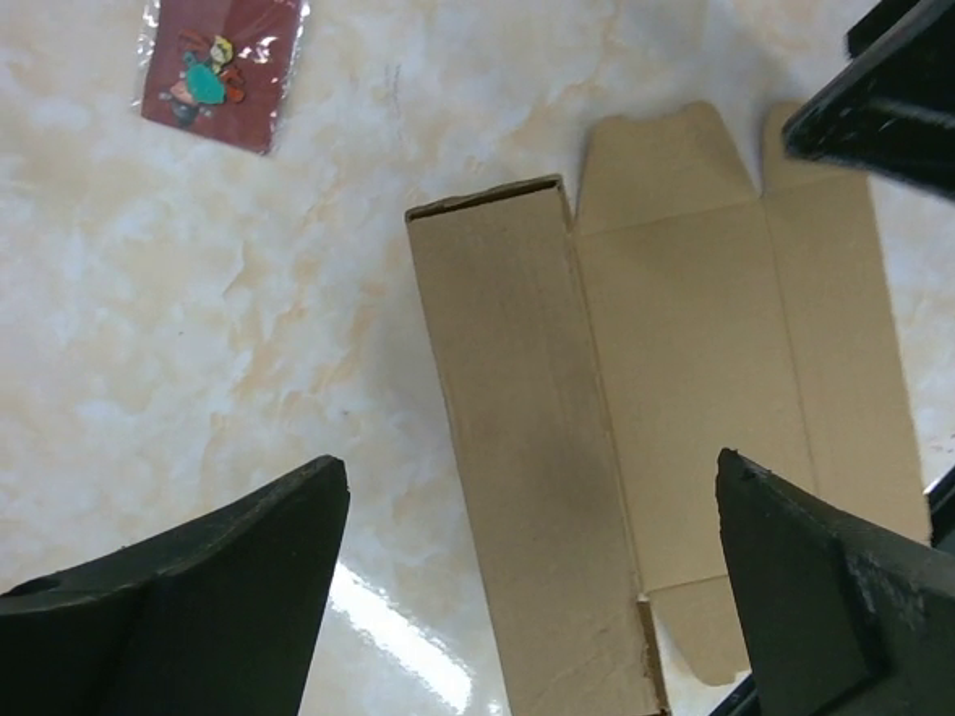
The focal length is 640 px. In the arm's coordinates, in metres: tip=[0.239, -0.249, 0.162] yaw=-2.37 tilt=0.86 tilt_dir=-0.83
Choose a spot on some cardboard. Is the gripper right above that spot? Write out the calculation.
Cardboard: pixel (495, 268)
Spot straight below the gripper: (524, 448)
Error right in the picture ≈ -0.009 m
Error up in the picture ≈ 0.056 m
Picture right, in the arm's axes = (cos(yaw), sin(yaw)) = (cos(-2.37), sin(-2.37)) = (-0.717, -0.697)
Picture up, in the arm's axes = (-sin(yaw), cos(yaw)) = (0.697, -0.717)
Move = error right × picture right + error up × picture up = -0.009 × (-0.717, -0.697) + 0.056 × (0.697, -0.717) = (0.045, -0.034) m
New position = tip + move = (0.239, -0.249) + (0.045, -0.034) = (0.284, -0.283) m
Distance to move = √(0.045² + (-0.034)²) = 0.056 m
Lined up (within 0.02 m)? 0.056 ≥ 0.02, so no
